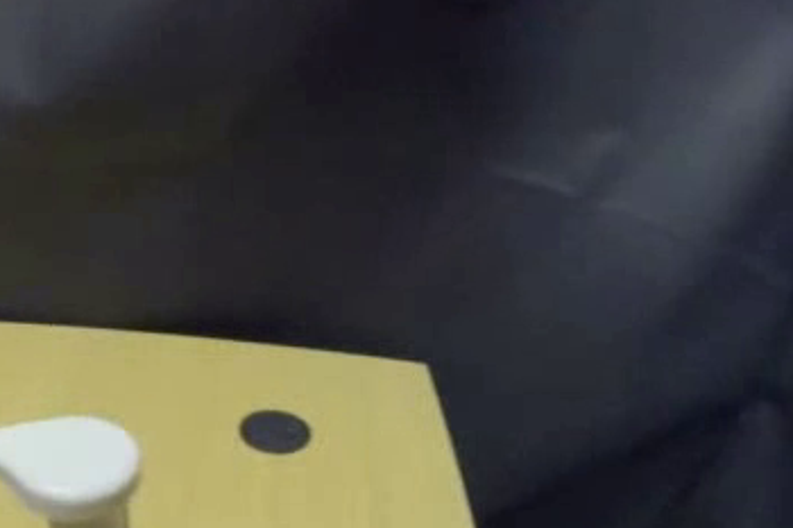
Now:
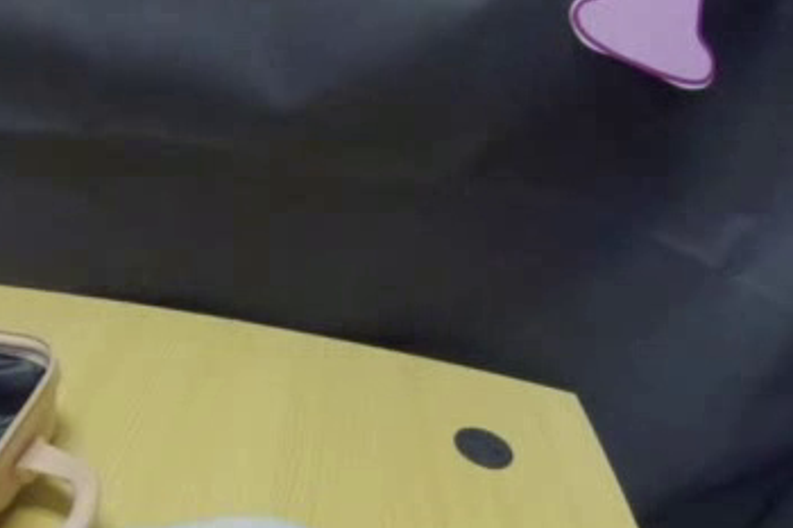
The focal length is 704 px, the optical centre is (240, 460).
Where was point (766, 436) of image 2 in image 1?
[684, 391]
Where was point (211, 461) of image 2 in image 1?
out of view
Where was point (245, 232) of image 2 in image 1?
[37, 232]
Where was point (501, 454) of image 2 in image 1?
[297, 436]
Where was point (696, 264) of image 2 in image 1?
[544, 200]
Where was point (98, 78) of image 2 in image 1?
out of view
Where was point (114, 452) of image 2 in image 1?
out of view
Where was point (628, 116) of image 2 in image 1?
[436, 43]
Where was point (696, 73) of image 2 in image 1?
out of view
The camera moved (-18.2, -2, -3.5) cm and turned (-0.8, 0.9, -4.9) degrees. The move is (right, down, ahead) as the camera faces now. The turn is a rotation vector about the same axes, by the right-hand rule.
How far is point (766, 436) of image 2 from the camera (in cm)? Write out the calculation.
In image 1: (684, 391)
Lens distortion: too large to triangulate
Depth by eye ≈ 73.3 cm
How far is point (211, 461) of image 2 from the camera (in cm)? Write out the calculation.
In image 1: out of view, so can't triangulate
Depth by eye ≈ 51.6 cm
